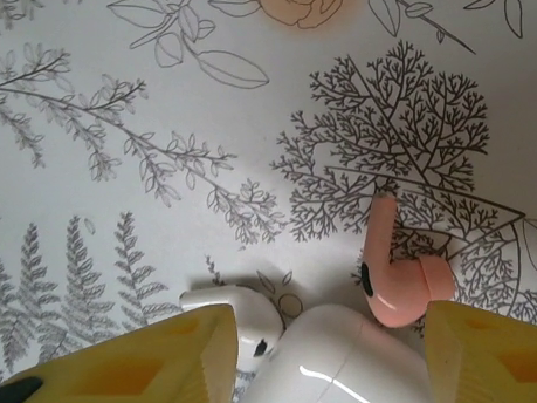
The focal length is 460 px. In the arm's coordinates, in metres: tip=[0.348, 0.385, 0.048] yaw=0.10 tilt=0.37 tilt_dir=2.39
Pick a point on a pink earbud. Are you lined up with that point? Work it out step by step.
Pink earbud: at (396, 284)
Going straight down, the gripper lands at: (352, 272)
Error right in the picture ≈ 0.011 m
Error up in the picture ≈ -0.001 m
Picture right, in the arm's axes = (cos(yaw), sin(yaw)) = (cos(0.10), sin(0.10)) = (0.995, 0.100)
Picture up, in the arm's axes = (-sin(yaw), cos(yaw)) = (-0.100, 0.995)
Move = error right · picture right + error up · picture up = 0.011 · (0.995, 0.100) + (-0.001) · (-0.100, 0.995) = (0.011, 0.000) m
New position = tip + move = (0.348, 0.385) + (0.011, 0.000) = (0.359, 0.385) m
Distance to move = √(0.011² + 0.000²) = 0.011 m
Lined up (within 0.02 m)? 0.011 < 0.02, so yes
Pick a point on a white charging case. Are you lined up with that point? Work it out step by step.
White charging case: at (339, 377)
Going straight down, the gripper lands at: (352, 272)
Error right in the picture ≈ -0.001 m
Error up in the picture ≈ -0.021 m
Picture right, in the arm's axes = (cos(yaw), sin(yaw)) = (cos(0.10), sin(0.10)) = (0.995, 0.100)
Picture up, in the arm's axes = (-sin(yaw), cos(yaw)) = (-0.100, 0.995)
Move = error right · picture right + error up · picture up = -0.001 · (0.995, 0.100) + (-0.021) · (-0.100, 0.995) = (0.001, -0.021) m
New position = tip + move = (0.348, 0.385) + (0.001, -0.021) = (0.349, 0.364) m
Distance to move = √(0.001² + (-0.021)²) = 0.021 m
Lined up (within 0.02 m)? 0.021 ≥ 0.02, so no
